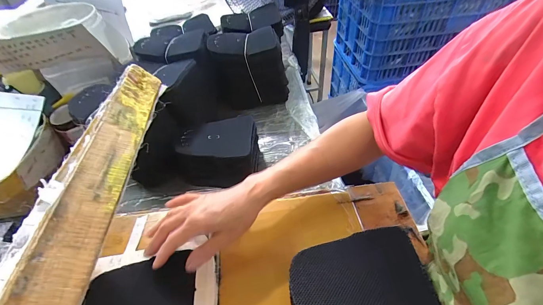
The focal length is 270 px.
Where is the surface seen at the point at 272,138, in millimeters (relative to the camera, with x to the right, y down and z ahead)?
(1, -30, 573)

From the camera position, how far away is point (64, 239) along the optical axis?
5.49 inches

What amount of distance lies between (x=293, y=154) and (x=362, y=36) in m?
0.773

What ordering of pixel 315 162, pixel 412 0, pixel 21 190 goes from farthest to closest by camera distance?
pixel 412 0 > pixel 21 190 > pixel 315 162

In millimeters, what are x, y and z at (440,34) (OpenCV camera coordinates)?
(553, -387, 888)

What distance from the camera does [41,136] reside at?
19.59 inches

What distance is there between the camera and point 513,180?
0.610 ft

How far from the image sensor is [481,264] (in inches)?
7.45

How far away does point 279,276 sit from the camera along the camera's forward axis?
1.135ft

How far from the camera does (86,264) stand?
0.141m

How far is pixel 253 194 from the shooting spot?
33.5cm

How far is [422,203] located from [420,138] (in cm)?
44.9

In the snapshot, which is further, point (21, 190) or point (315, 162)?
point (21, 190)

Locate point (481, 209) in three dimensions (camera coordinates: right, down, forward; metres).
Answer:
(0.153, 0.041, 0.198)

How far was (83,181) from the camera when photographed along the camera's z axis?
0.534ft

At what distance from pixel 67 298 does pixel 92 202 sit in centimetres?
5.2

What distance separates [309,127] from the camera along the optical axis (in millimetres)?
581

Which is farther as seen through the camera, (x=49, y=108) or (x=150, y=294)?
(x=49, y=108)

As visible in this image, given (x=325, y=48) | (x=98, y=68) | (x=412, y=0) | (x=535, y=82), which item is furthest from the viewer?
(x=325, y=48)

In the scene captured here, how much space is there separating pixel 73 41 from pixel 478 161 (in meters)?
0.650

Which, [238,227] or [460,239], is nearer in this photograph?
[460,239]

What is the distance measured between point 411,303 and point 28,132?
681 millimetres

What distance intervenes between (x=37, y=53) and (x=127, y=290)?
0.509 metres
